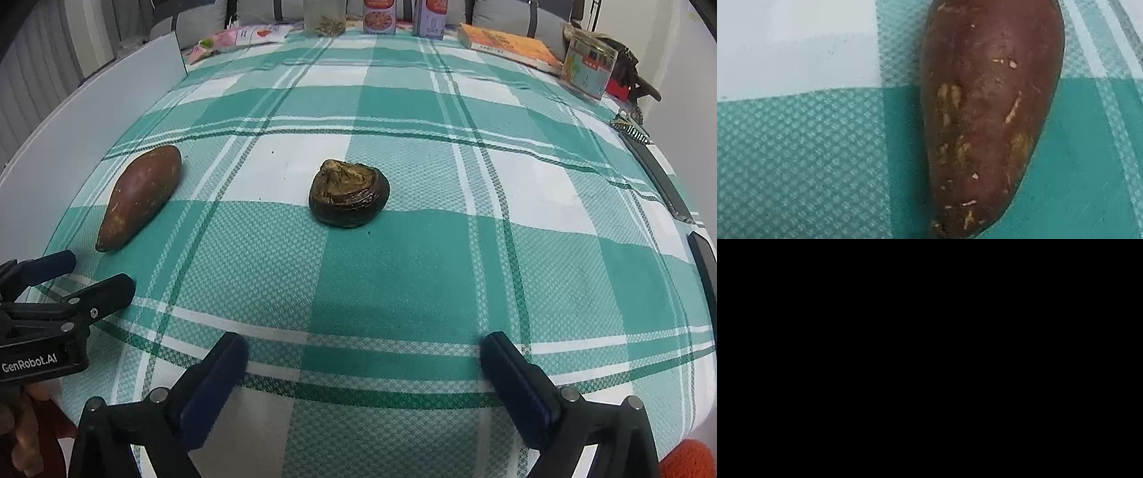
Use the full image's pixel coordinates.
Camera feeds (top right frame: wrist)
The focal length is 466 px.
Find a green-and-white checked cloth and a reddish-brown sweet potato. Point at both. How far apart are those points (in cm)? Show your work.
Green-and-white checked cloth: at (771, 173), depth ≈ 12.2 cm
Reddish-brown sweet potato: at (989, 91), depth ≈ 10.3 cm
Difference across the image ≈ 5.8 cm
Depth difference = 12.2 - 10.3 = 1.9 cm
Straight-line distance = √(difference across the image² + depth difference²) = √(5.8² + 1.9²) = 6.1 cm
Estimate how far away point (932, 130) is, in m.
0.108
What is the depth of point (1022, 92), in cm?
10.5
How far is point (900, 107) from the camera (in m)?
0.132
